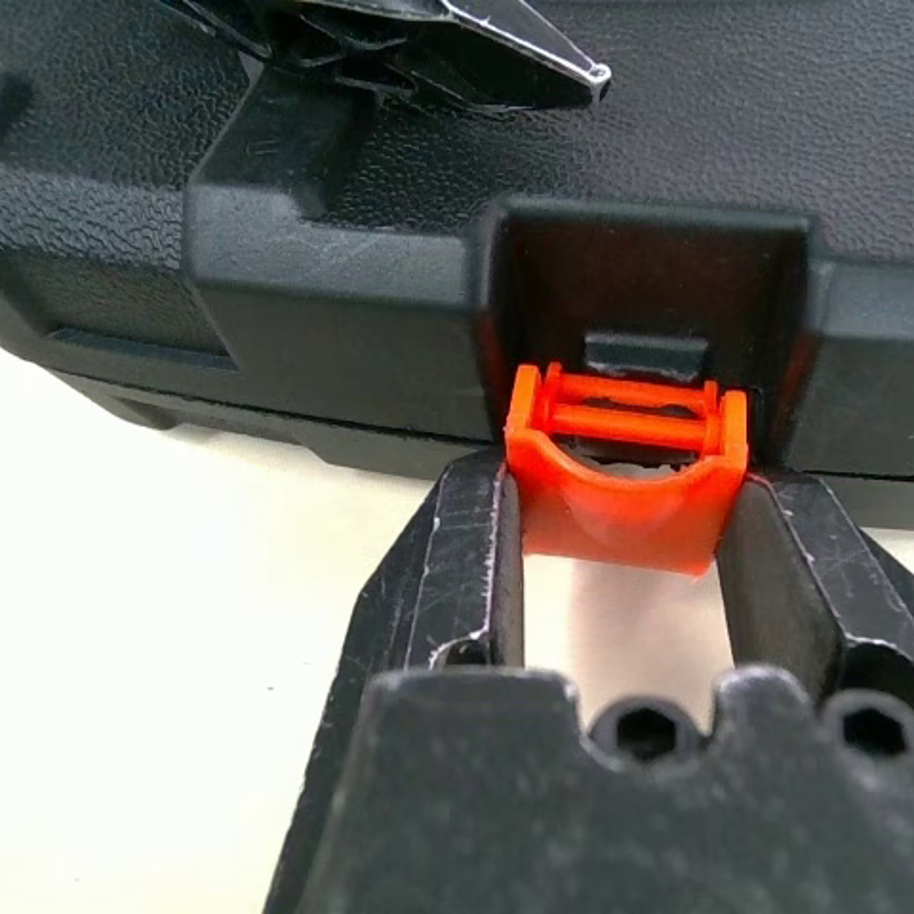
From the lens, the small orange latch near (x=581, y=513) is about 9.4 cm away.
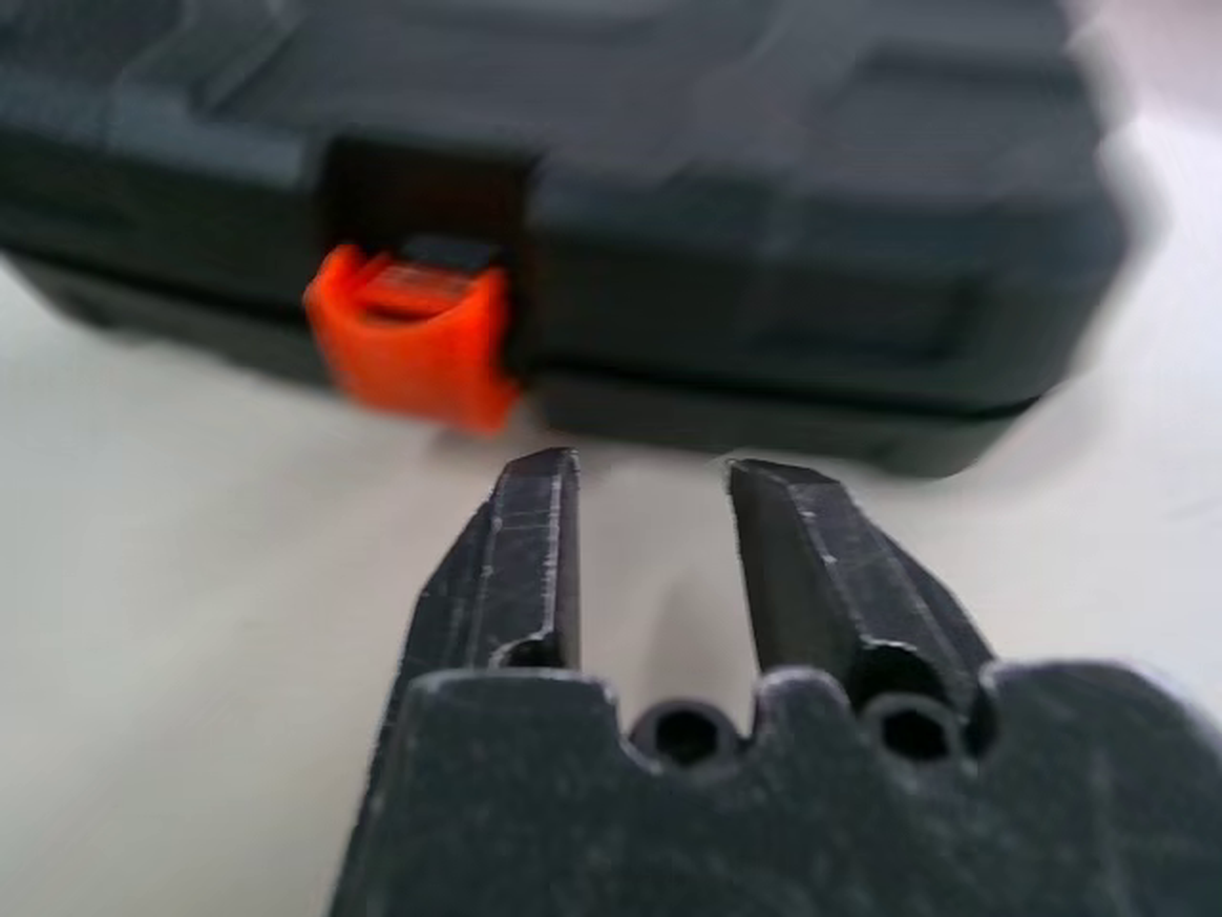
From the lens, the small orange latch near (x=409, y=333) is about 12.0 cm away.
